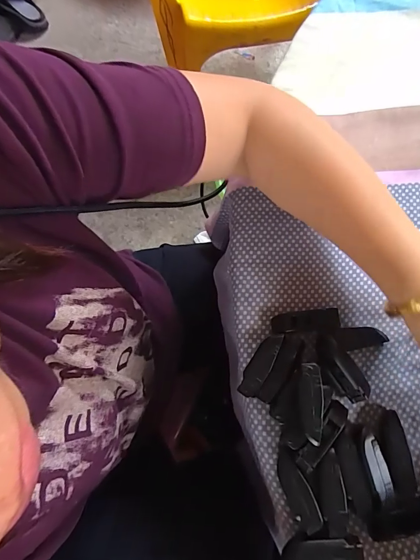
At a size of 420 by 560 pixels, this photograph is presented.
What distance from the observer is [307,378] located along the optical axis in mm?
246

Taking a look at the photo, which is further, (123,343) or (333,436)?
(123,343)

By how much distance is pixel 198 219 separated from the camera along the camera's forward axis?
46.78 inches

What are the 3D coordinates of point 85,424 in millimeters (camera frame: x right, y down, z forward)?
(-94, 114, 298)

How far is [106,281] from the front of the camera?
29.3cm

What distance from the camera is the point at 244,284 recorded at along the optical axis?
11.86 inches

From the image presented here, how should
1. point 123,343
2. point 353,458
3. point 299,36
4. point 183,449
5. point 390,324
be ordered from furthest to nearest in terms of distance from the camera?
point 183,449 → point 299,36 → point 123,343 → point 390,324 → point 353,458

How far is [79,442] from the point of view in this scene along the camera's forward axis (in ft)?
0.94

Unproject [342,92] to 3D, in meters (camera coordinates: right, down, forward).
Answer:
(0.158, -0.222, 0.365)

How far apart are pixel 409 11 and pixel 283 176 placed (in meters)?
0.31

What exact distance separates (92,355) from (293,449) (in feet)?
0.57

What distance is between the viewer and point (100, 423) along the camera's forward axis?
308mm

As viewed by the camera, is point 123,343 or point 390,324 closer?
point 390,324

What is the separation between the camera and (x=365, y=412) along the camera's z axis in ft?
0.87

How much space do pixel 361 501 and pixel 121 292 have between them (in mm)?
248

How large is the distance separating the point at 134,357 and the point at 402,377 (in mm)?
253

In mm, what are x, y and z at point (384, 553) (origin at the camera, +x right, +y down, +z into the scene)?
(130, 198, 242)

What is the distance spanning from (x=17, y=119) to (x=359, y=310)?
26.8cm

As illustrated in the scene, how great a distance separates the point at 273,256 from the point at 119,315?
0.14 meters

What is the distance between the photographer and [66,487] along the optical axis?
26.4 cm

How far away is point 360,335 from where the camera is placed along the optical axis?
0.880ft

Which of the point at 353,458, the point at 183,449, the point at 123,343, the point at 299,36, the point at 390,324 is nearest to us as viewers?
the point at 353,458

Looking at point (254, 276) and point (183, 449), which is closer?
point (254, 276)
